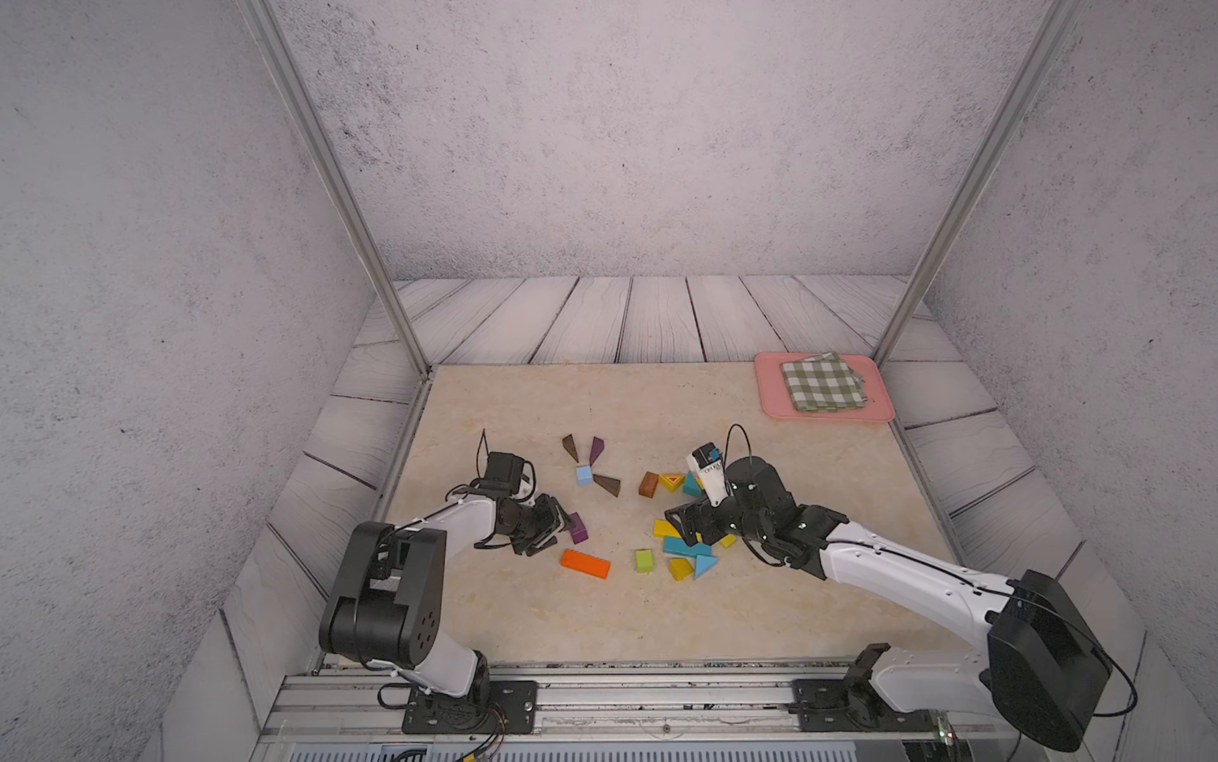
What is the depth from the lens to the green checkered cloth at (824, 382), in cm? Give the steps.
Edges: (787, 387), (862, 377)
Real size ≈ 19.1 cm
Size in pixels = √((862 − 787)² + (387 − 377)²) = 76 px
Focal length ≈ 480 px
Distance from the camera = focal length × real size ÷ size in pixels = 480 × 19.1 ÷ 76 = 120.6 cm
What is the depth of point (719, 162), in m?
0.90
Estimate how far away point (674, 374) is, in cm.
122.5
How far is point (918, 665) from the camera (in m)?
0.58
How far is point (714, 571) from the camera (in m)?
0.89
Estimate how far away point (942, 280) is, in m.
1.02
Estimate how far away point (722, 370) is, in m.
1.23
